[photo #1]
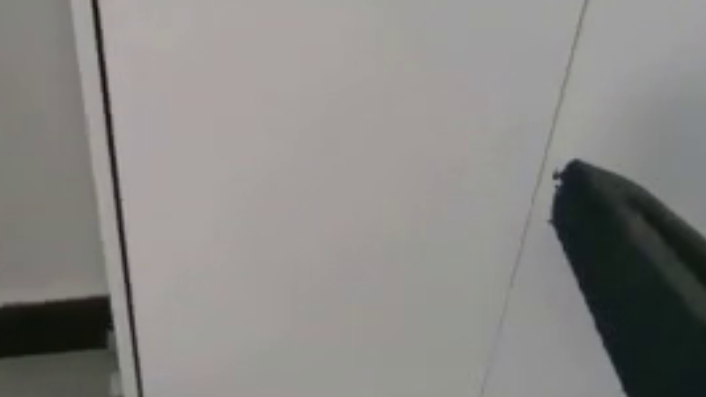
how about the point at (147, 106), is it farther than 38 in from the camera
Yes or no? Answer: No.
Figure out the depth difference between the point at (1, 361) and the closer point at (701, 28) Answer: Approx. 11.8 in.
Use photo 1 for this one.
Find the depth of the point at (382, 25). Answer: Approx. 19.2 in.
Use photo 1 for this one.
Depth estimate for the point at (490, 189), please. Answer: Approx. 22.8 in.
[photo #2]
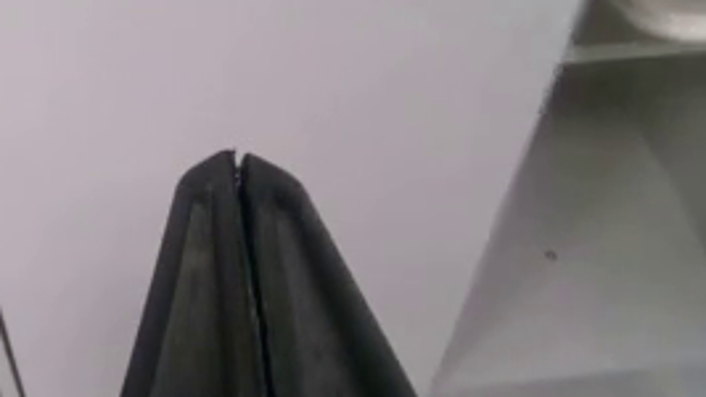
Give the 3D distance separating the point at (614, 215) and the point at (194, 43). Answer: Approx. 17.4 in.
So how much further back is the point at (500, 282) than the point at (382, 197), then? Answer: Approx. 8.3 in.
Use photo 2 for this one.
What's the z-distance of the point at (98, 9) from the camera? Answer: Approx. 12.5 in.
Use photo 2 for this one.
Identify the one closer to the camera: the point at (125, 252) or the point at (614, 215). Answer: The point at (125, 252).
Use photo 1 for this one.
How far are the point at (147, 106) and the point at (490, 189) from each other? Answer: Approx. 8.9 in.
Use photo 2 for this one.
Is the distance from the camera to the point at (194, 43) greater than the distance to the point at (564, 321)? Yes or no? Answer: No.
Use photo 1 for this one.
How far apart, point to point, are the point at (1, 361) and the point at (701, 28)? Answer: Approx. 26.9 in.
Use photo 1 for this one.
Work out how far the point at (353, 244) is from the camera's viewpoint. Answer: Approx. 22.8 in.
